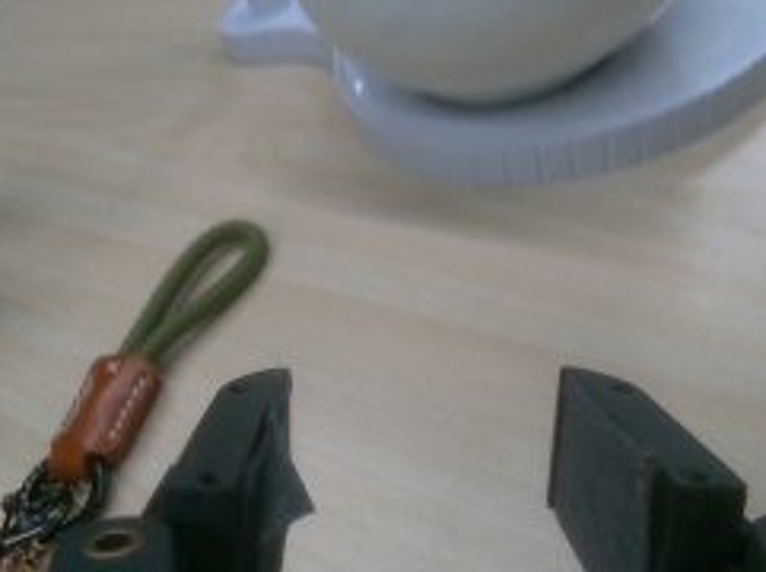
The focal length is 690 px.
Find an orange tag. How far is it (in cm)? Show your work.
Position in the image: (96, 430)
Opposite edges: (72, 481), (135, 356)
Size in the image = √((135 − 72)² + (481 − 356)²) = 140 px
Real size ≈ 4.2 cm
Distance = focal length × real size ÷ size in the image = 690 × 4.2 ÷ 140 = 20.7 cm
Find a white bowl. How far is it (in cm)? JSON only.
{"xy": [468, 49], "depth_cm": 19.0}
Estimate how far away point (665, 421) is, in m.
0.079
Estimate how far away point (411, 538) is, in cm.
16.7
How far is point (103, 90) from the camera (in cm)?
40.6
